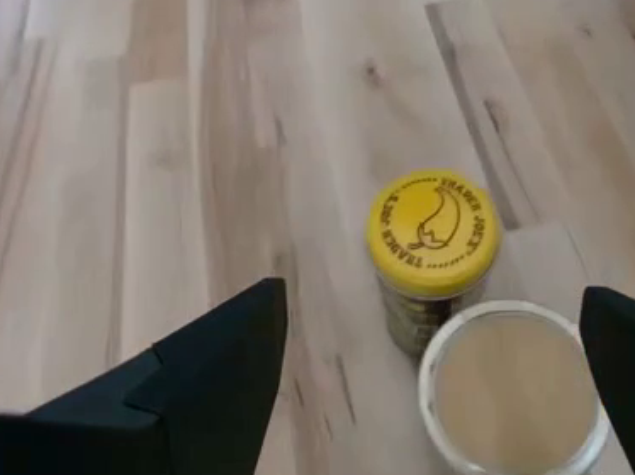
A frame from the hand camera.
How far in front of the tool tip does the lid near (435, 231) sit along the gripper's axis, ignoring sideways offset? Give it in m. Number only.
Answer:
0.085
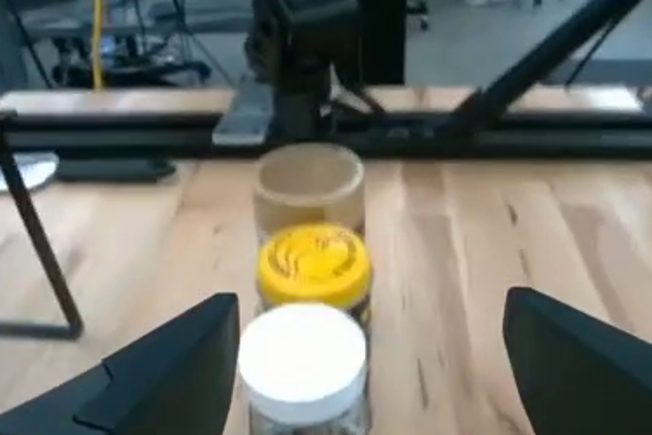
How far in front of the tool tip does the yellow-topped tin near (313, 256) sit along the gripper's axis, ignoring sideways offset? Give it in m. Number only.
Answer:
0.125
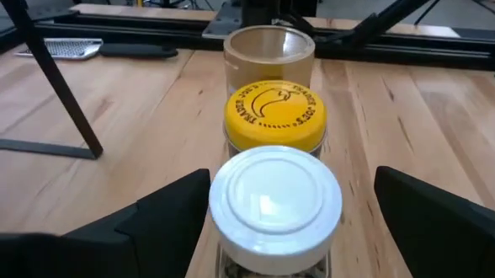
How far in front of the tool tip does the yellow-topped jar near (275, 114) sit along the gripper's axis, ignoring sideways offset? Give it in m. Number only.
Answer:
0.023
